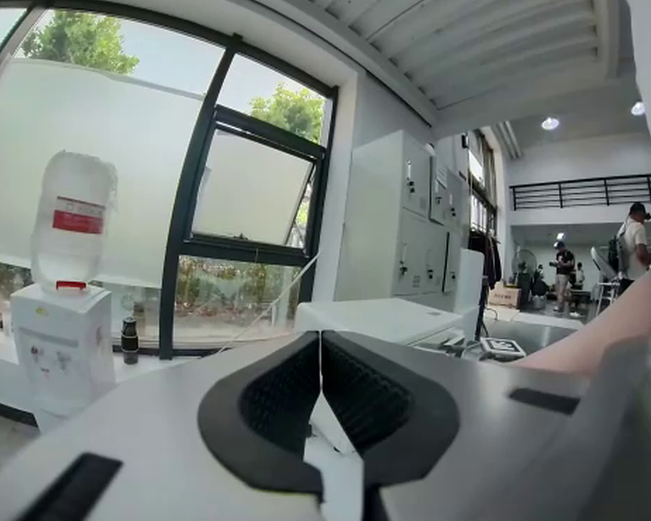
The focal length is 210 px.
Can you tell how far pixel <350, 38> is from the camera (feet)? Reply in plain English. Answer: Pixel <350, 38> has a depth from the camera of 3.6 feet.
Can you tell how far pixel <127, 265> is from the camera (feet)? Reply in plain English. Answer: Pixel <127, 265> has a depth from the camera of 3.0 feet.
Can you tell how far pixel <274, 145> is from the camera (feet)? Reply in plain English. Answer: Pixel <274, 145> has a depth from the camera of 4.4 feet.
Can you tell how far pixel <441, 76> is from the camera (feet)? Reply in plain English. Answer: Pixel <441, 76> has a depth from the camera of 4.8 feet.
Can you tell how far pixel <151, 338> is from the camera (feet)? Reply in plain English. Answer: Pixel <151, 338> has a depth from the camera of 3.4 feet.
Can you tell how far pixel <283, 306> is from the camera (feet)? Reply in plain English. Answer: Pixel <283, 306> has a depth from the camera of 5.3 feet.
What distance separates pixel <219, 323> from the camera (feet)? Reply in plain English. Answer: The scene depth at pixel <219, 323> is 4.4 feet.
